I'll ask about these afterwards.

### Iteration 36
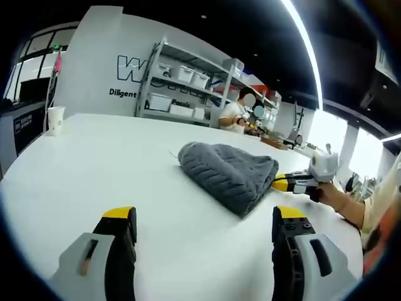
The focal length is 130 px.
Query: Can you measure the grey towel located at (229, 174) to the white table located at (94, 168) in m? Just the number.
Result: 0.24
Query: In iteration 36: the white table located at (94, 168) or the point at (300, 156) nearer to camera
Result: white table located at (94, 168)
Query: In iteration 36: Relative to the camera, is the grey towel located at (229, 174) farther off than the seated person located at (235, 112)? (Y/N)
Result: N

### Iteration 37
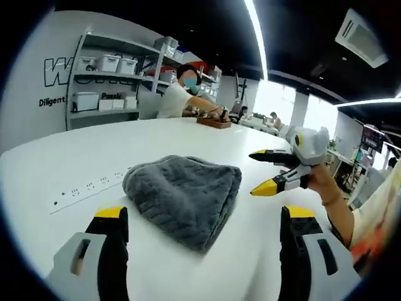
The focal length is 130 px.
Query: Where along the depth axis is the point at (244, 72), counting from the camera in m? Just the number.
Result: 4.95

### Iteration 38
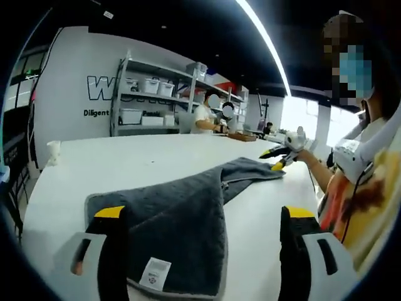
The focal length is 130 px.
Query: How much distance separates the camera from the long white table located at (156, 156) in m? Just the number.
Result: 0.57

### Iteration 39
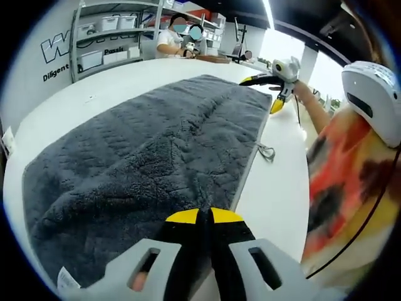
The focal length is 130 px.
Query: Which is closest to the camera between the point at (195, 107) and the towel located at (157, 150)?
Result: towel located at (157, 150)
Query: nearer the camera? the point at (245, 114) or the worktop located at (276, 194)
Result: worktop located at (276, 194)
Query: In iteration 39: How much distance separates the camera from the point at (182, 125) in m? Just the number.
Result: 0.22
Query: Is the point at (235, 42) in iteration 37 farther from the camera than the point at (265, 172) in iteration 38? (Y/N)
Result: Y

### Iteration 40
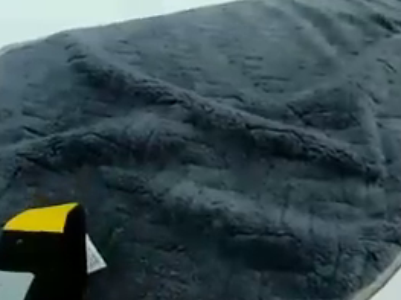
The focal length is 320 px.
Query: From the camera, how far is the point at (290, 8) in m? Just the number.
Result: 0.36
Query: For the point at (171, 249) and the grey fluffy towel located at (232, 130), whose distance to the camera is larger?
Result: grey fluffy towel located at (232, 130)
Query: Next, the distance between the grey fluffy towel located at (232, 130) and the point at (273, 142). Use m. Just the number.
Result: 0.03

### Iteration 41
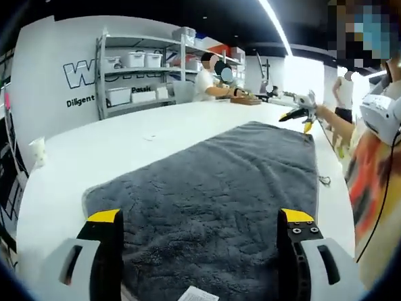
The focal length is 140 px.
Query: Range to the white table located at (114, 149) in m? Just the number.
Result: 0.37
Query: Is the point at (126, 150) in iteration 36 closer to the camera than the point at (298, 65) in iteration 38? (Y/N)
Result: Y
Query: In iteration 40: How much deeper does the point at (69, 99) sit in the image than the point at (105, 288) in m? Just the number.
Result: 0.10
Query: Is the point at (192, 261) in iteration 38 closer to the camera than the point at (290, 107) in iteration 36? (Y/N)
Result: Y
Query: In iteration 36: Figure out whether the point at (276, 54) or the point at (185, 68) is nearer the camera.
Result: point at (185, 68)
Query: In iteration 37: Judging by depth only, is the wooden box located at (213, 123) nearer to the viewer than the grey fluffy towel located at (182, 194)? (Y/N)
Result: N
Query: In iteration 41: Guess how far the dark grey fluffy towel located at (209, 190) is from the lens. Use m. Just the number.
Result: 0.23
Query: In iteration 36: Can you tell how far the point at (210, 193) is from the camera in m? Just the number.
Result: 0.22
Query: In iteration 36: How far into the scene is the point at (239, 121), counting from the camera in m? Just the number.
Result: 1.40
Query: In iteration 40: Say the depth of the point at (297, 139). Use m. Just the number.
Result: 0.20
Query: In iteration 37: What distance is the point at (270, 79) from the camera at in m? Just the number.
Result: 4.62
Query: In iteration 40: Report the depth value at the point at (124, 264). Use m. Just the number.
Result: 0.15
